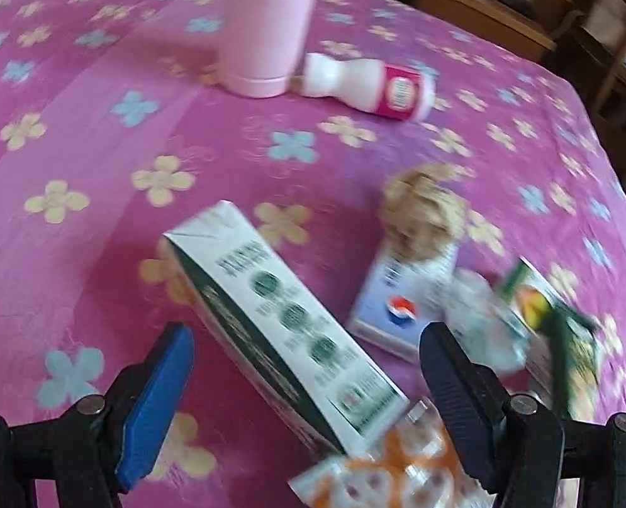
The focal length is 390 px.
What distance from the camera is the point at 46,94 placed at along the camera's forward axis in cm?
24.6

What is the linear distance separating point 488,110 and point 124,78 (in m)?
0.401

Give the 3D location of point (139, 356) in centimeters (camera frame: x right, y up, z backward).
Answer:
(-8.4, -5.2, -17.2)

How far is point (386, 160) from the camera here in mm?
300

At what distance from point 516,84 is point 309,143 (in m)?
0.432

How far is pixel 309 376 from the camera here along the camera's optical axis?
140 millimetres

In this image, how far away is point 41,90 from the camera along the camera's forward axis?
24.7 centimetres

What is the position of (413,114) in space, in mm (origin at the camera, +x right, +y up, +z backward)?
(88, 120, -314)

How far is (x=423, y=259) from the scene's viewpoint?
0.705 ft

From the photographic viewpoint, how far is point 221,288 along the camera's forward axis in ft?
0.495

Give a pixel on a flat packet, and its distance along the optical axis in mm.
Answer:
[402,300], 208 mm

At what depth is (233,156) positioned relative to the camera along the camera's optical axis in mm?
259

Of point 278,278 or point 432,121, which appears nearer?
point 278,278

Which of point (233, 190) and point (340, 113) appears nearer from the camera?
point (233, 190)

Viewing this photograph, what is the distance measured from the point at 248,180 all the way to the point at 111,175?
0.092 metres

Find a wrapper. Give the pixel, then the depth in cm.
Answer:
(399, 495), 14.3 cm

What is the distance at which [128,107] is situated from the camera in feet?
0.853

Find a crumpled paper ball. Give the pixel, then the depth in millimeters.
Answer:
(424,209), 195 millimeters

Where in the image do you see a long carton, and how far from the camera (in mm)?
[280, 319], 149 mm

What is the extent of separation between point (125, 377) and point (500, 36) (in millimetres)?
1514

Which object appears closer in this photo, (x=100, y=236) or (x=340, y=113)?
(x=100, y=236)
